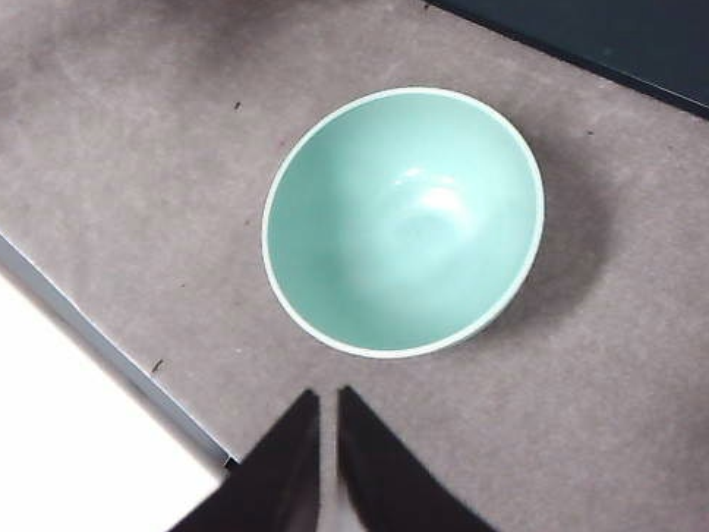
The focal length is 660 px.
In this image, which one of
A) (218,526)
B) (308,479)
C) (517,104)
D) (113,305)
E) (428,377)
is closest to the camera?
(218,526)

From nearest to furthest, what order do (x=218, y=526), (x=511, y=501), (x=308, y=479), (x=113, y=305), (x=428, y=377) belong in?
(x=218, y=526), (x=308, y=479), (x=511, y=501), (x=428, y=377), (x=113, y=305)

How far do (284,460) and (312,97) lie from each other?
1.008 feet

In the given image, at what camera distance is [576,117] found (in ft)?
1.056

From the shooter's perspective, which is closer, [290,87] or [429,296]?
[429,296]

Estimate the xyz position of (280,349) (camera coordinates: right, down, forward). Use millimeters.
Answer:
(-38, 43, 335)

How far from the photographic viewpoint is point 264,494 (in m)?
0.084

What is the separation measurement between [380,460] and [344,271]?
23.2 cm

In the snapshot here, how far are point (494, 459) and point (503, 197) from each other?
0.372ft

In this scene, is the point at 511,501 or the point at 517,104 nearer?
the point at 511,501

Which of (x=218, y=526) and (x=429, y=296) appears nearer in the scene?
(x=218, y=526)

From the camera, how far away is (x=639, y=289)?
290 mm

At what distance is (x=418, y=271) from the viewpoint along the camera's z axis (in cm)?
32.1

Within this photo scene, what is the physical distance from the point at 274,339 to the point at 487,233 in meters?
0.119

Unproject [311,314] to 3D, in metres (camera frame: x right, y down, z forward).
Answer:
(-0.018, 0.020, 0.274)

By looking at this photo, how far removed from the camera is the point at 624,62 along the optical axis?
0.318m

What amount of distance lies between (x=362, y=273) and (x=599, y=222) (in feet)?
0.365

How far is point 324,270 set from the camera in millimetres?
315

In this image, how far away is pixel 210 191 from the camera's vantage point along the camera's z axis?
14.85 inches

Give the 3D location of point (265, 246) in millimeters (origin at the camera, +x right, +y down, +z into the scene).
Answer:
(-38, -8, 278)

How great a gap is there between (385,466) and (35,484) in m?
0.328

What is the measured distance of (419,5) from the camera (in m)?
0.369

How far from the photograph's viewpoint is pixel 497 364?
0.986 ft
